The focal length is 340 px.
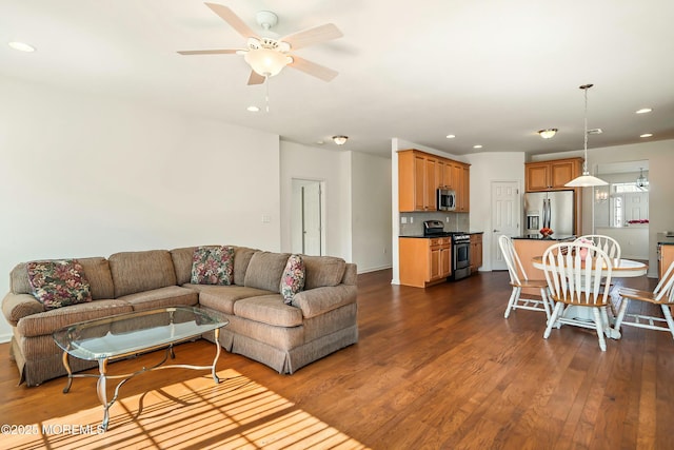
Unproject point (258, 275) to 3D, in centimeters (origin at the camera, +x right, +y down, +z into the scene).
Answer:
(-84, 54, 366)

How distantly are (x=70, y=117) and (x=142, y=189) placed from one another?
1.03 meters

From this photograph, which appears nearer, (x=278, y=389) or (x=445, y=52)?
(x=278, y=389)

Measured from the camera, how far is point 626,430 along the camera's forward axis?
1.89 m

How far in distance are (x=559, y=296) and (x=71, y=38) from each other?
470 centimetres

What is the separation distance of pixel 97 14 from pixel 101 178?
218 cm

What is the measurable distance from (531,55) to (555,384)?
2634mm

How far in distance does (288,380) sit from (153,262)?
218 centimetres

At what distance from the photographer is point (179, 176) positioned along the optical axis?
4.59 m

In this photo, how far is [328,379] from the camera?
2535mm

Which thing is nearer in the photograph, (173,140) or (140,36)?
(140,36)

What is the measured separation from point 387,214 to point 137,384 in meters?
6.35

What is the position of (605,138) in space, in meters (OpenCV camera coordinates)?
(4.88, -1.57, 6.20)

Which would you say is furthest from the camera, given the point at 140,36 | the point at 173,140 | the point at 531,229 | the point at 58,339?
the point at 531,229

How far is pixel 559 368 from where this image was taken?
2.67m

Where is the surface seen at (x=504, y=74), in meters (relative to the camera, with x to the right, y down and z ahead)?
(1.63, -1.46, 3.31)

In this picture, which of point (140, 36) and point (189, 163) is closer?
point (140, 36)

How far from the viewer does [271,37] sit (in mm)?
2639

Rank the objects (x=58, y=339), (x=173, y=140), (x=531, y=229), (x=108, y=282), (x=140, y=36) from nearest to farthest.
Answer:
(x=58, y=339)
(x=140, y=36)
(x=108, y=282)
(x=173, y=140)
(x=531, y=229)

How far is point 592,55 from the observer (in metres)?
2.92

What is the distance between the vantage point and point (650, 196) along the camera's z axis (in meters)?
6.57

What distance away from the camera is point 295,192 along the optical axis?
7500mm

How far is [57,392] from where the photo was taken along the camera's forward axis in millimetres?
2404
